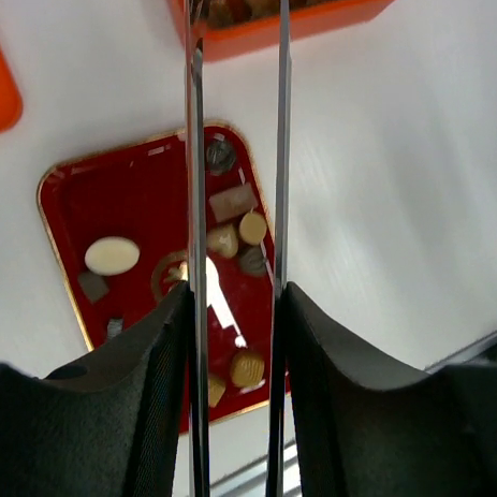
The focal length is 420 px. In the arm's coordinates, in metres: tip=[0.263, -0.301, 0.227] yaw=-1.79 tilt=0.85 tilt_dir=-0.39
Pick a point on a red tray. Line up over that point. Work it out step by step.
Red tray: pixel (127, 191)
Going straight down, the gripper lands at: (192, 252)
Gap right in the picture ≈ -0.052 m
Gap up in the picture ≈ 0.050 m
Picture right, in the arm's axes = (cos(yaw), sin(yaw)) = (cos(-1.79), sin(-1.79)) = (-0.217, -0.976)
Picture up, in the arm's axes = (-sin(yaw), cos(yaw)) = (0.976, -0.217)
Move = gap right × picture right + gap up × picture up = -0.052 × (-0.217, -0.976) + 0.050 × (0.976, -0.217) = (0.060, 0.040) m
Goal = tip + move = (0.263, -0.301) + (0.060, 0.040) = (0.323, -0.261) m
Distance to move = √(0.060² + 0.040²) = 0.072 m
Lined up before the move (within 0.02 m)? 0.072 ≥ 0.02, so no
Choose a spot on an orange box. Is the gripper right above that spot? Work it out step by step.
Orange box: pixel (243, 38)
Going straight down, the gripper lands at: (192, 252)
Gap right in the picture ≈ 0.033 m
Gap up in the picture ≈ 0.158 m
Picture right, in the arm's axes = (cos(yaw), sin(yaw)) = (cos(-1.79), sin(-1.79)) = (-0.217, -0.976)
Picture up, in the arm's axes = (-sin(yaw), cos(yaw)) = (0.976, -0.217)
Move = gap right × picture right + gap up × picture up = 0.033 × (-0.217, -0.976) + 0.158 × (0.976, -0.217) = (0.147, -0.066) m
Goal = tip + move = (0.263, -0.301) + (0.147, -0.066) = (0.410, -0.367) m
Distance to move = √(0.147² + (-0.066)²) = 0.161 m
Lined up (within 0.02 m)? 0.161 ≥ 0.02, so no
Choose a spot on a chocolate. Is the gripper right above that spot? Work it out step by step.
Chocolate: pixel (221, 158)
Going straight down, the gripper lands at: (192, 252)
Gap right in the picture ≈ 0.023 m
Gap up in the picture ≈ 0.076 m
Picture right, in the arm's axes = (cos(yaw), sin(yaw)) = (cos(-1.79), sin(-1.79)) = (-0.217, -0.976)
Picture up, in the arm's axes = (-sin(yaw), cos(yaw)) = (0.976, -0.217)
Move = gap right × picture right + gap up × picture up = 0.023 × (-0.217, -0.976) + 0.076 × (0.976, -0.217) = (0.069, -0.039) m
Goal = tip + move = (0.263, -0.301) + (0.069, -0.039) = (0.332, -0.340) m
Distance to move = √(0.069² + (-0.039)²) = 0.079 m
Lined up (within 0.02 m)? 0.079 ≥ 0.02, so no
